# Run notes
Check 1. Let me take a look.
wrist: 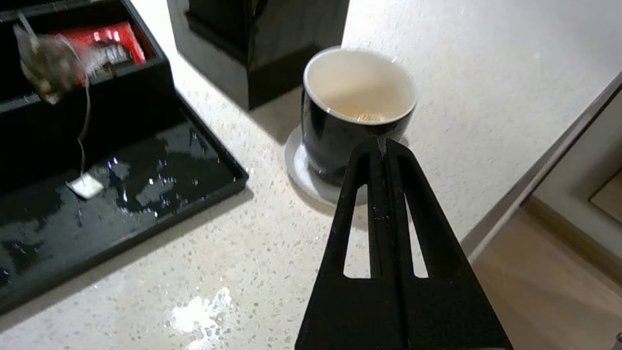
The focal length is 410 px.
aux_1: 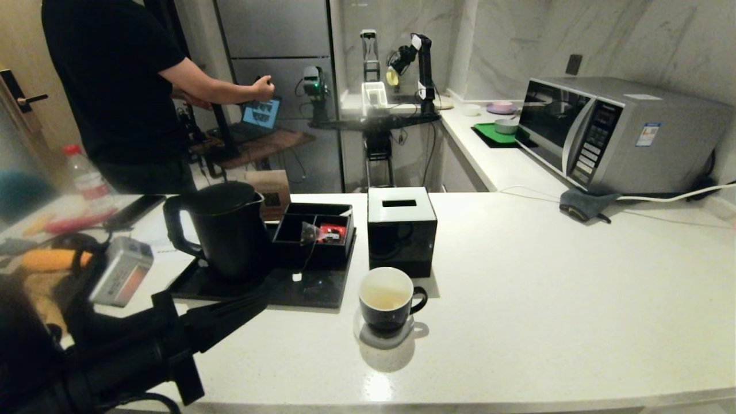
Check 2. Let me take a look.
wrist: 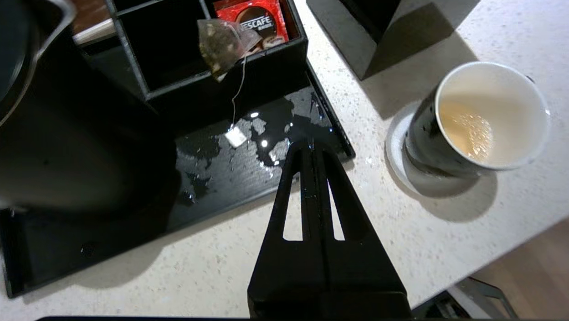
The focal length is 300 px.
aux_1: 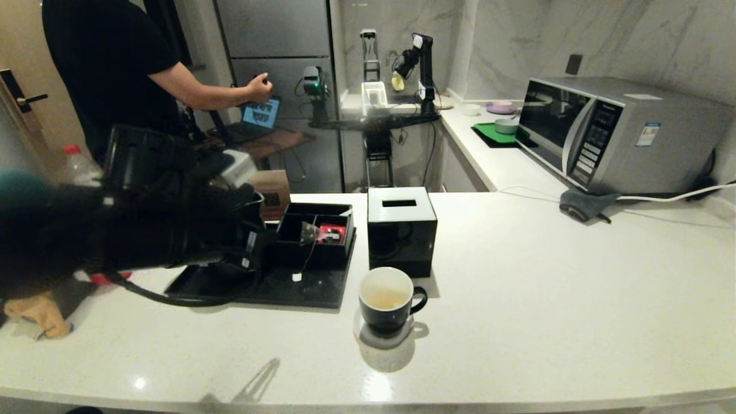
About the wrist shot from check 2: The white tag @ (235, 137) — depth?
Approx. 12.7 in

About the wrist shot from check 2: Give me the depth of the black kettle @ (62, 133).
Approx. 7.2 in

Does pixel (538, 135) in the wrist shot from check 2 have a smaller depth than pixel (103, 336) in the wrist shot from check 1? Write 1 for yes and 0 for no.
1

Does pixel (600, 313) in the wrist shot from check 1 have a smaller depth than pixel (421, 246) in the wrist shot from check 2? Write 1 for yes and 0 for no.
0

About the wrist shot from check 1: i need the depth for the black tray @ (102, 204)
Approx. 13.0 in

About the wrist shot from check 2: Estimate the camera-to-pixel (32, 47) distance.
Approx. 5.7 in

